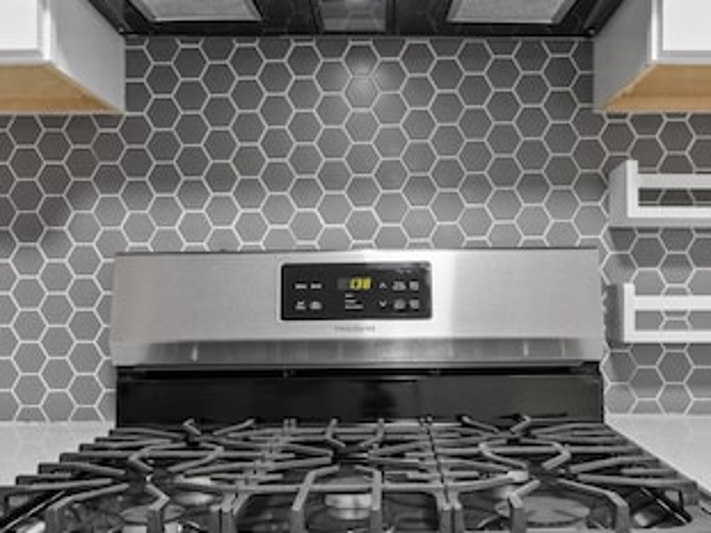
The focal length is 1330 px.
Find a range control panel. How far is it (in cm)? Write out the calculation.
Pixel: (355, 291)
Edges: (282, 291), (430, 291)
Apparent span = 430 - 282 = 148 px
Actual span ~ 19.5 cm
Depth = focal length * actual span / apparent span = 1330 * 19.5 / 148 = 175.2 cm
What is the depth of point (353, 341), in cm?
173.8
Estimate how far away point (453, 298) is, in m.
1.739
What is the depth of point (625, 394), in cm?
185.8
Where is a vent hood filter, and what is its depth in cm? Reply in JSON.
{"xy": [190, 1], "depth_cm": 167.1}
